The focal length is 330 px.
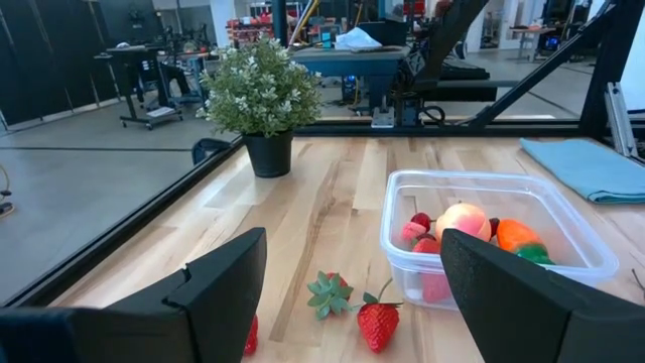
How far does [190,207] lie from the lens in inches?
18.58

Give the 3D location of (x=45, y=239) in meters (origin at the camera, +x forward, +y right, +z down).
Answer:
(1.846, -1.599, 0.311)

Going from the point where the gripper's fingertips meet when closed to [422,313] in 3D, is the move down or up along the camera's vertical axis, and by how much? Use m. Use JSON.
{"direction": "down", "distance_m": 0.093}

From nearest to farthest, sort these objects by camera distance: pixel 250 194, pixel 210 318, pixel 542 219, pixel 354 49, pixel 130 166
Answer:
1. pixel 210 318
2. pixel 542 219
3. pixel 250 194
4. pixel 354 49
5. pixel 130 166

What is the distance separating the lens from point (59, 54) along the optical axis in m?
3.626

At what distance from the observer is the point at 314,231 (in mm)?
405

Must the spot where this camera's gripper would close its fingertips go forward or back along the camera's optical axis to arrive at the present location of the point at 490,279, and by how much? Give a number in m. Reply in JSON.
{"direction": "back", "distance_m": 0.029}

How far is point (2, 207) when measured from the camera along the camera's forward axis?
7.080 feet

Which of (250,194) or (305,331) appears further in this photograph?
(250,194)

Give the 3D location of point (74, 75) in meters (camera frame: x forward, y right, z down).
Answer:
(3.775, -2.941, -1.288)

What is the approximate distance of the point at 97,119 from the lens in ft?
13.086

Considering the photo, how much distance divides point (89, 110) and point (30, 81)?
659 mm

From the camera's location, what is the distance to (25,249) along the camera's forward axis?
1.767 metres

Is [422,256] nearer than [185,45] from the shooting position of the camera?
Yes

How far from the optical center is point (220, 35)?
13.337ft

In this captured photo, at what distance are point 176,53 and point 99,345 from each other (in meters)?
4.390

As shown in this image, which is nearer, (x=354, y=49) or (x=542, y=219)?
(x=542, y=219)

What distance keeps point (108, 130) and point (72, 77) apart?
87.3 cm

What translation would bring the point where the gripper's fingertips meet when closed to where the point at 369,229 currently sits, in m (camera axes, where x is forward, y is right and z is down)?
(0.293, 0.044, 0.035)

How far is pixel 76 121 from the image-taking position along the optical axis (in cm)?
394.8

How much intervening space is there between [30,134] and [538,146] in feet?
15.627

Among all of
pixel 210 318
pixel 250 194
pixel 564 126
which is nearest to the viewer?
pixel 210 318

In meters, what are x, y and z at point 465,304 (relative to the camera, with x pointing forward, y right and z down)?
(0.092, 0.039, 0.034)

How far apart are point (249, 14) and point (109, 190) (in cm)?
292.0

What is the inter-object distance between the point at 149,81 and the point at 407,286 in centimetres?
426.8

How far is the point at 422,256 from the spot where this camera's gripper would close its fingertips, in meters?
0.166

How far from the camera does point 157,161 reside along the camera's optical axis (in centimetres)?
275.8
